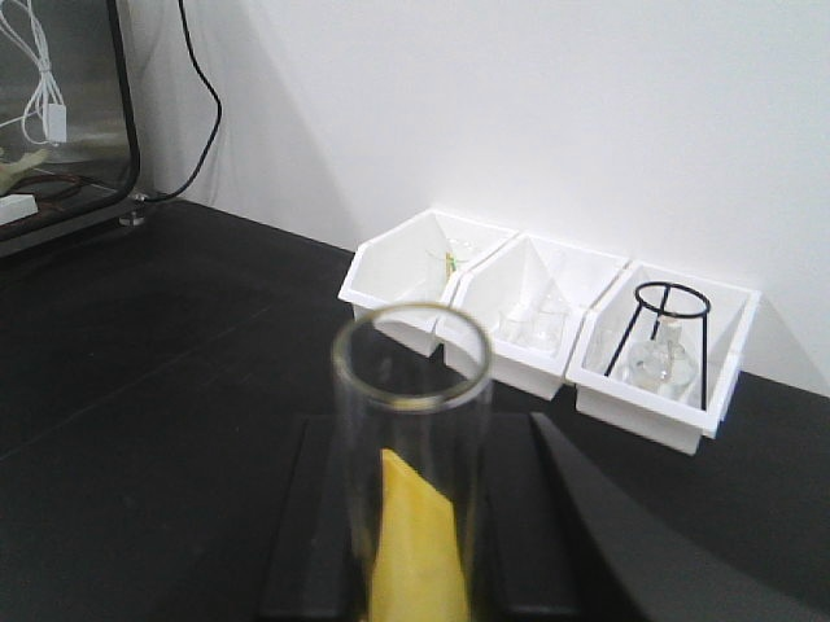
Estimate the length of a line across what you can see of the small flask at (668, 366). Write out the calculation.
Real span: about 7.2 cm
Opposite edges: (643, 341), (687, 385)
Apparent span = sqrt((687 - 643)^2 + (385 - 341)^2) = 62 px
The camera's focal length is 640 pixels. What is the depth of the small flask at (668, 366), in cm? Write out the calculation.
Depth = focal length * real span / apparent span = 640 * 7.2 / 62 = 74.3 cm
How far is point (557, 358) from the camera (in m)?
0.718
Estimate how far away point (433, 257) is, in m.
0.991
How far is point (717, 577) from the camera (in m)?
0.070
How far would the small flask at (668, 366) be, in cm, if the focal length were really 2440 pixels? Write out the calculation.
Depth = focal length * real span / apparent span = 2440 * 7.2 / 62 = 283.4 cm
